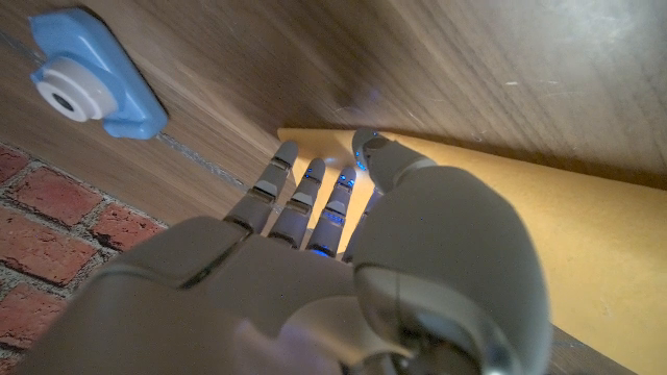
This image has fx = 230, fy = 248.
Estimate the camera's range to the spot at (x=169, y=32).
0.131 meters

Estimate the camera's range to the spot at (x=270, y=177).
0.125 meters

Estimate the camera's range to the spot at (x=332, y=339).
0.053 meters

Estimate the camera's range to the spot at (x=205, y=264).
0.061 meters

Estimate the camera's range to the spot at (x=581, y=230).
0.130 meters

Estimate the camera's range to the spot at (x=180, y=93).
0.159 meters

